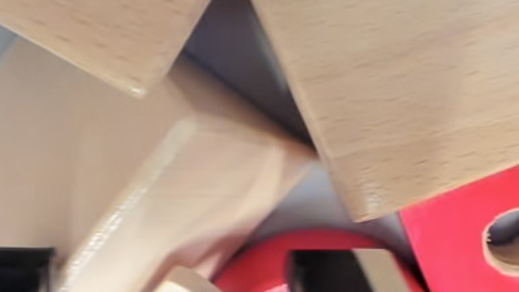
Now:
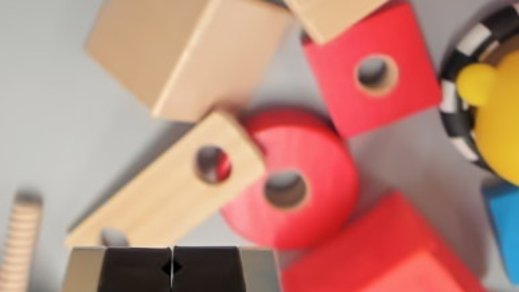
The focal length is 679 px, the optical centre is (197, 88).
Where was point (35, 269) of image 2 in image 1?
out of view
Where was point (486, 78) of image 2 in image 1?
out of view
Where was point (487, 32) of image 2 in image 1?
out of view
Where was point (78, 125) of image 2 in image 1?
out of view
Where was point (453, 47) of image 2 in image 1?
out of view
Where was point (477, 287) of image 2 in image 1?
out of view
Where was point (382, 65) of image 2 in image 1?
out of view
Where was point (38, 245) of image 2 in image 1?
out of view
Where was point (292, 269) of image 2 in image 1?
out of view
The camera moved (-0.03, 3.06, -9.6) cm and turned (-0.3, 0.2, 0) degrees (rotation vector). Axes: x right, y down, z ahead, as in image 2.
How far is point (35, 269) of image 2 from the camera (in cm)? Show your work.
In image 1: out of view, so can't triangulate
Estimated depth ≈ 25.4 cm
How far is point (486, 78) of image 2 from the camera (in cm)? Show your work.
In image 1: out of view, so can't triangulate
Estimated depth ≈ 20.8 cm
